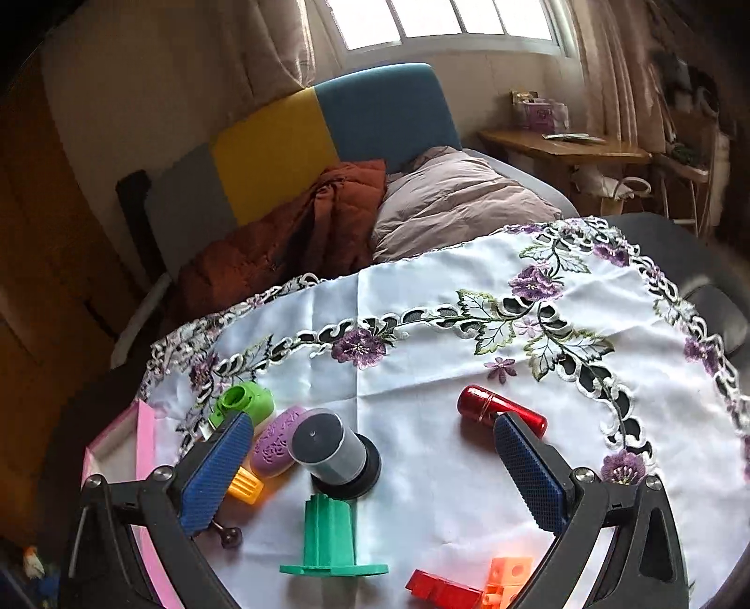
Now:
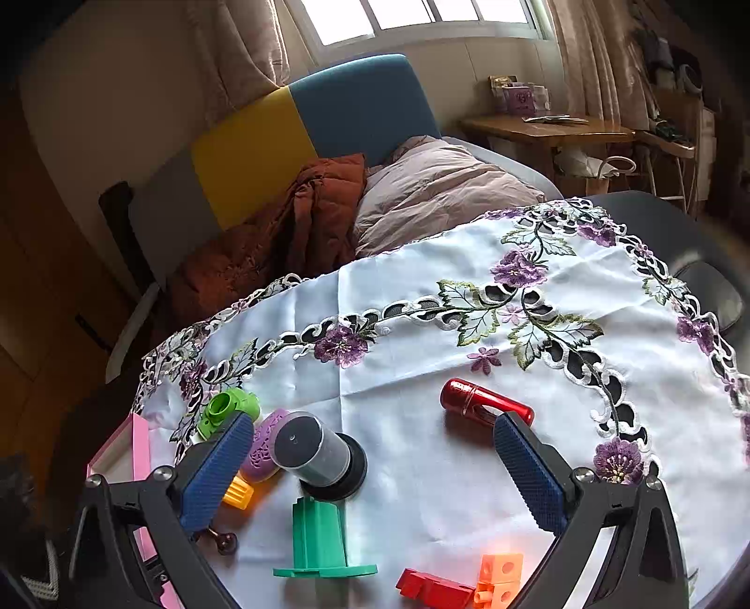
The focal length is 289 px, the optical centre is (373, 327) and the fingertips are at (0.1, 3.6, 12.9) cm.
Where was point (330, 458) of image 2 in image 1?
[347, 457]
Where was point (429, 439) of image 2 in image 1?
[445, 443]
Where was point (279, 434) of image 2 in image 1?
[297, 429]
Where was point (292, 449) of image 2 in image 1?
[311, 445]
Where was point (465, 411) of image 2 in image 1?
[481, 417]
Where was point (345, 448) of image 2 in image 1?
[362, 448]
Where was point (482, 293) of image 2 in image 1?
[499, 304]
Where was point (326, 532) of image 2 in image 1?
[338, 530]
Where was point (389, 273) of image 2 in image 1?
[408, 279]
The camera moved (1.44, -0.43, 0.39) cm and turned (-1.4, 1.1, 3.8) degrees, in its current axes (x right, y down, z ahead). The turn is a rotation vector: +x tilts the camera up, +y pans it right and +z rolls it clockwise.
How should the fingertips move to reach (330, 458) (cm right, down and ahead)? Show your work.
Same point in image 1: (347, 457)
Lens distortion: too large to triangulate
Depth by eye ~ 17.2 cm
Right of the camera ~ -2.8 cm
Down from the camera ~ 8.5 cm
Offset = (right, down, depth) - fingertips = (-2.8, 8.5, 17.2) - (0.1, 3.6, 12.9) = (-2.9, 4.9, 4.3) cm
Would closing now pinch that exact spot? no
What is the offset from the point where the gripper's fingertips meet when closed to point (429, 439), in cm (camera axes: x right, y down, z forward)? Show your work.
Same point in image 1: (445, 443)
Lens distortion: too large to triangulate
Depth by eye ~ 20.6 cm
Right of the camera ~ 4.3 cm
Down from the camera ~ 8.5 cm
Offset = (right, down, depth) - fingertips = (4.3, 8.5, 20.6) - (0.1, 3.6, 12.9) = (4.2, 4.9, 7.7) cm
Would closing now pinch that exact spot? no
